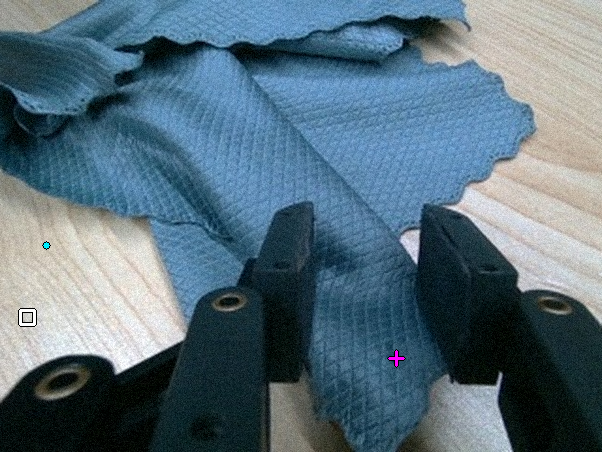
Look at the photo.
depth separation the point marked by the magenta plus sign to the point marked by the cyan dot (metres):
0.041
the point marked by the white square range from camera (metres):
0.113
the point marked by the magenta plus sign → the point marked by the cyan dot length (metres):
0.104
